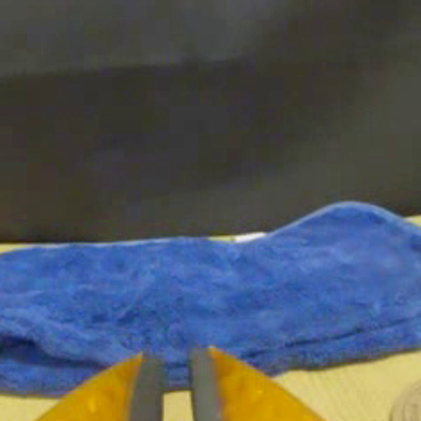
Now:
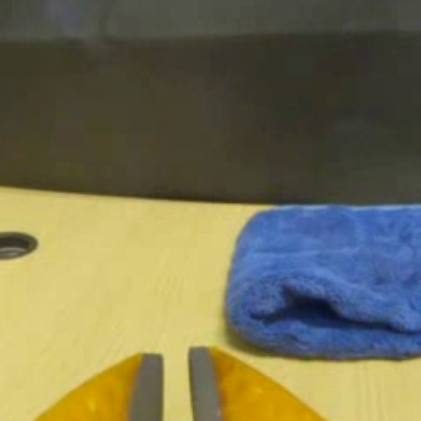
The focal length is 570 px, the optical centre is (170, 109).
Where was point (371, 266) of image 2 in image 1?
[89, 304]
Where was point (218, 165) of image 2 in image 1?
out of view
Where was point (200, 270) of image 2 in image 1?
out of view
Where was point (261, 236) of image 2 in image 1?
out of view
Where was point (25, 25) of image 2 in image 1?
out of view
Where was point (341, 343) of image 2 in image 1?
[51, 381]
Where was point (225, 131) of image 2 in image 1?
out of view
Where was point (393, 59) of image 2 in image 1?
[135, 92]
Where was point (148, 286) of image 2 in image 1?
out of view
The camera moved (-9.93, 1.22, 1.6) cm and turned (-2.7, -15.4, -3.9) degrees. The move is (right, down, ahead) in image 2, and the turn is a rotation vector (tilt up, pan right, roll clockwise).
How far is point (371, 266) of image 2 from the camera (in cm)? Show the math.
Same point in image 1: (89, 304)
Lens distortion: too large to triangulate
Estimated depth ≈ 35.9 cm
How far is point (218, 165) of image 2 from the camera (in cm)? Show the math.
Same point in image 1: out of view, so can't triangulate
Estimated depth ≈ 57.8 cm
